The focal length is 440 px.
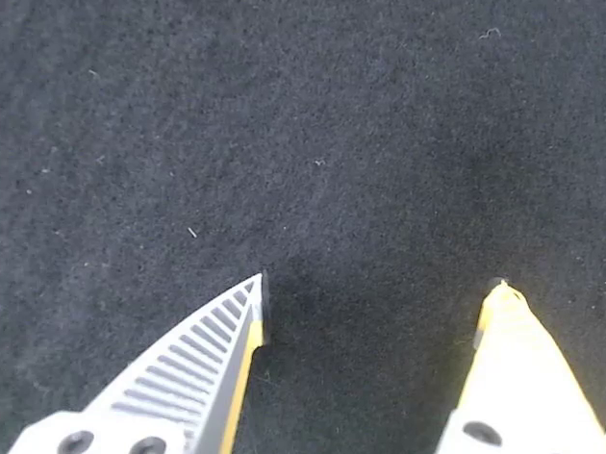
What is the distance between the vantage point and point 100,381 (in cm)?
12.8

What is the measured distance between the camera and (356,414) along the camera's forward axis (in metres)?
0.145

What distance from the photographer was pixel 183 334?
0.326ft

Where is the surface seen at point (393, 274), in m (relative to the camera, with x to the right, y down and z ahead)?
(0.030, 0.016, 0.147)

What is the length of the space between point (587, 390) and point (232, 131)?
156 millimetres

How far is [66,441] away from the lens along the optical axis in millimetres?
69

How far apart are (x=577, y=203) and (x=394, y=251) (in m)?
0.071

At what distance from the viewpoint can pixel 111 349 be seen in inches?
5.07

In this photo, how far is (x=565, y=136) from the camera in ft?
0.522

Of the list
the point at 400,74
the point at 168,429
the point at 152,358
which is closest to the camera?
the point at 168,429

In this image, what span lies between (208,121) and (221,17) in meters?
0.033

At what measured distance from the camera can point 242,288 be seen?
0.119 meters

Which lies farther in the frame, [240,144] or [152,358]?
[240,144]

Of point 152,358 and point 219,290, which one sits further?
point 219,290

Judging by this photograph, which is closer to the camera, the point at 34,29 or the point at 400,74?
the point at 34,29

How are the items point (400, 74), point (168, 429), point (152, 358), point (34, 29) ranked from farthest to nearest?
point (400, 74)
point (34, 29)
point (152, 358)
point (168, 429)

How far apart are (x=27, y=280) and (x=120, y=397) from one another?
0.064 meters

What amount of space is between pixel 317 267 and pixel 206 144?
0.052m

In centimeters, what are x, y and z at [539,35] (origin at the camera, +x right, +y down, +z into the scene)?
(8.4, -6.8, 15.7)

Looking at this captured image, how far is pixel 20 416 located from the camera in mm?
124

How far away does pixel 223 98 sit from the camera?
13.5cm

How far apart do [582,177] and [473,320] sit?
0.066 m

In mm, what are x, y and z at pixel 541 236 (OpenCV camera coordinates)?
(84, 3, 158)
